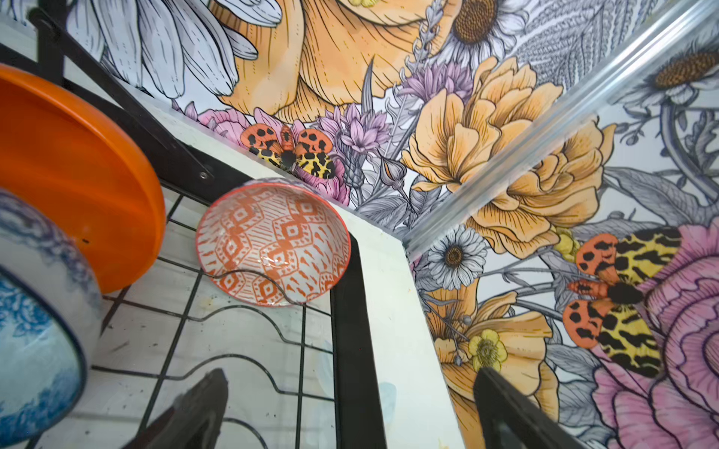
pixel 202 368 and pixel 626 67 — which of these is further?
pixel 626 67

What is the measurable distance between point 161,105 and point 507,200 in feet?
1.790

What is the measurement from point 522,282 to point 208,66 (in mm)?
515

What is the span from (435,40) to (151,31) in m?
0.338

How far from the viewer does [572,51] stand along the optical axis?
35.1 centimetres

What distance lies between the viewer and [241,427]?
0.167 meters

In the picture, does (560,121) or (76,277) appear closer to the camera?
(76,277)

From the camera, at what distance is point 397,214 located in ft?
1.731

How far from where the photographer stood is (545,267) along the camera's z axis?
363mm

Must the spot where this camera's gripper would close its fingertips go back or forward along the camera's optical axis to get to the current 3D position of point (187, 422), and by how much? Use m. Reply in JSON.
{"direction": "back", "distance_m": 0.025}

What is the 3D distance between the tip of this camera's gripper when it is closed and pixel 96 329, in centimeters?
10.1

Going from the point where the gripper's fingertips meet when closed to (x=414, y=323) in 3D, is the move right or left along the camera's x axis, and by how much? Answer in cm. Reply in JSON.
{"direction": "right", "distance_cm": 9.4}

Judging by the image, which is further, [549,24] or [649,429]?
[549,24]

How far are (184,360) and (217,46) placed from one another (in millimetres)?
325

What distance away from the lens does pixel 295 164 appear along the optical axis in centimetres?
42.1

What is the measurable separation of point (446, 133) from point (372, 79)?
5.84 inches

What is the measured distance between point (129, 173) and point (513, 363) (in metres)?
0.452

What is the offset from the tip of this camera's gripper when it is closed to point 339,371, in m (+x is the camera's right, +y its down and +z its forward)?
(-0.009, 0.053, 0.116)

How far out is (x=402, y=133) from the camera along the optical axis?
0.405 metres

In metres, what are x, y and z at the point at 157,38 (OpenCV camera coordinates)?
(-0.225, -0.217, 0.292)

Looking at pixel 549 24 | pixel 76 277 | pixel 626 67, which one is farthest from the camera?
pixel 626 67

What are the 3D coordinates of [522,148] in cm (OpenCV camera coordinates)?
(28.4, -14.1, 42.1)

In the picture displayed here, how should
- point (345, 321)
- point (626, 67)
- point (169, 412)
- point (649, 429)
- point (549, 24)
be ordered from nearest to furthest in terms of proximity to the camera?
point (169, 412), point (345, 321), point (649, 429), point (549, 24), point (626, 67)

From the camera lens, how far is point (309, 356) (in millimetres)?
218

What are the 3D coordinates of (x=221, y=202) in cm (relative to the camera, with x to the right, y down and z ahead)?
(-8.7, -2.2, 16.7)

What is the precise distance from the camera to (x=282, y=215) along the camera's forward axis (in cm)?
21.8

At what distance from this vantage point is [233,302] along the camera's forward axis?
0.206m
